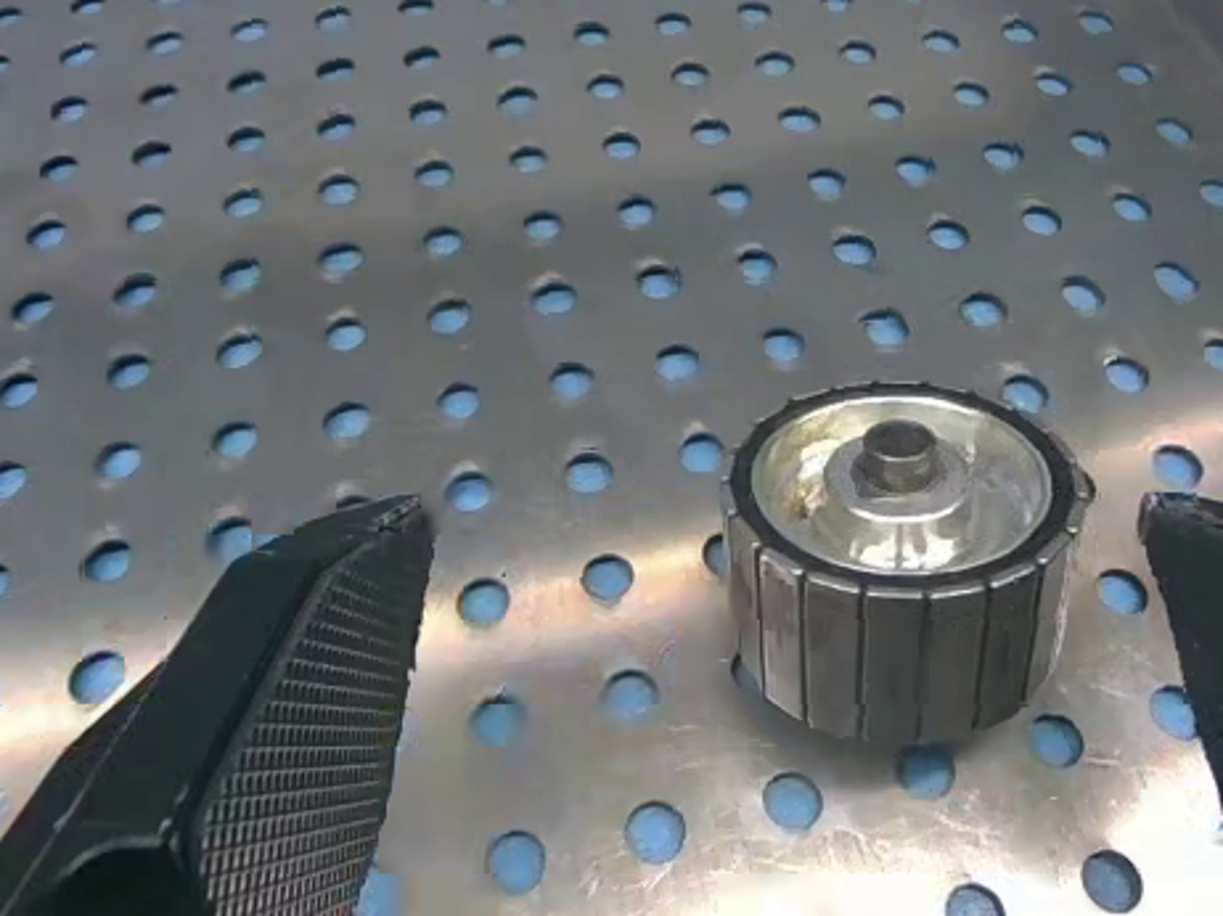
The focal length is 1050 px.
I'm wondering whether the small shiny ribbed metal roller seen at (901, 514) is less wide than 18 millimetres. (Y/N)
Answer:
N
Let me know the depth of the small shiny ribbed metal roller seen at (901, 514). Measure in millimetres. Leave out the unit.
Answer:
129
